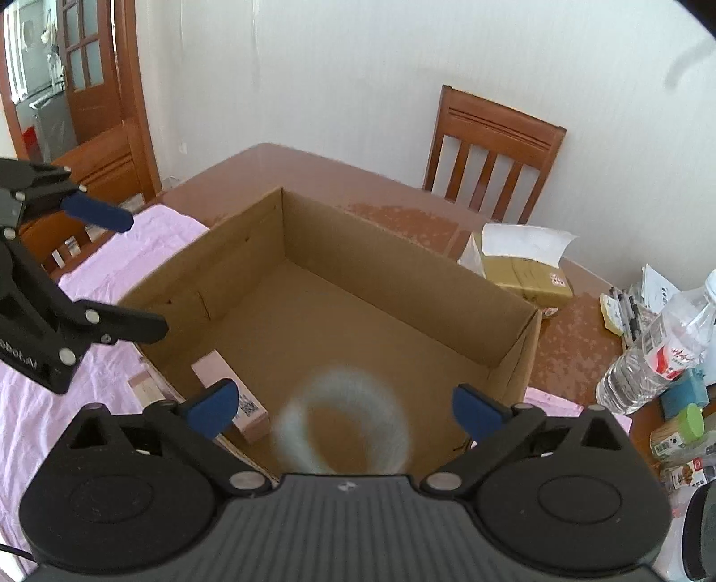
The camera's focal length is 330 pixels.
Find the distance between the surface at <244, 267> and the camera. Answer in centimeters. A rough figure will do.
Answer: 35 cm.
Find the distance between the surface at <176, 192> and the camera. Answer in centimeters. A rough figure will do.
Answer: 53 cm.
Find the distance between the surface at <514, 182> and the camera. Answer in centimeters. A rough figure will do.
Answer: 88 cm.
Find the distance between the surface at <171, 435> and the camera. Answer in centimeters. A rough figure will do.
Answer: 7 cm.
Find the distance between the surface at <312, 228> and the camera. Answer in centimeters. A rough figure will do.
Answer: 35 cm.
